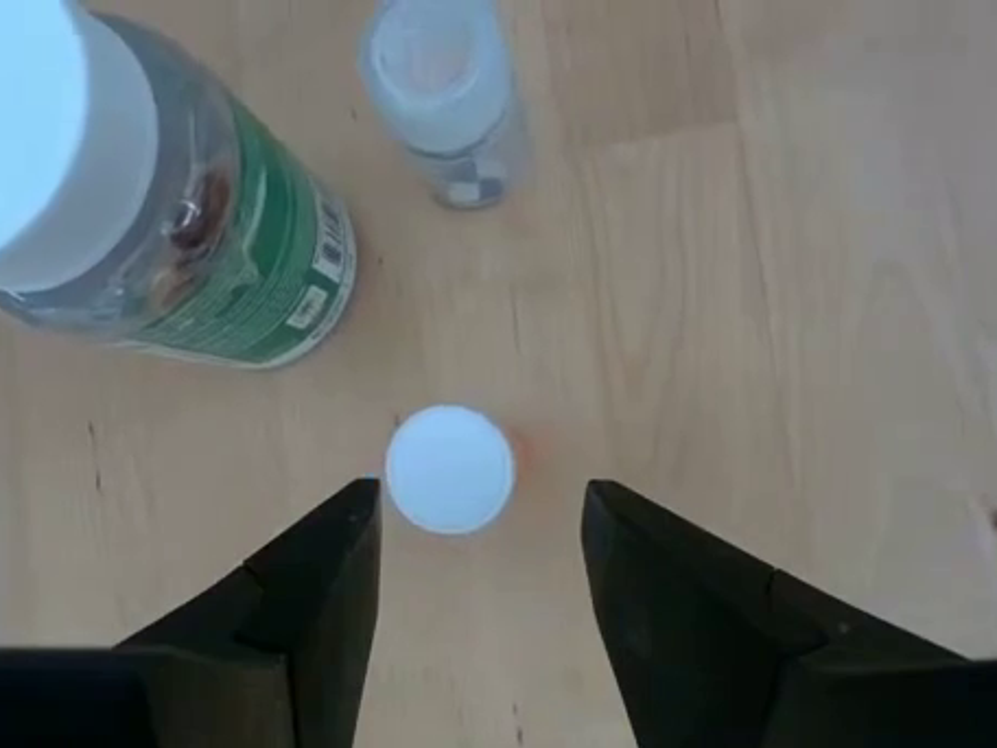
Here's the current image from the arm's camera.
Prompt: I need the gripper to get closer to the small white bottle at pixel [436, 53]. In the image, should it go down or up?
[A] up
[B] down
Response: A

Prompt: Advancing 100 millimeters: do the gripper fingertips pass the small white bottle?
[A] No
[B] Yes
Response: B

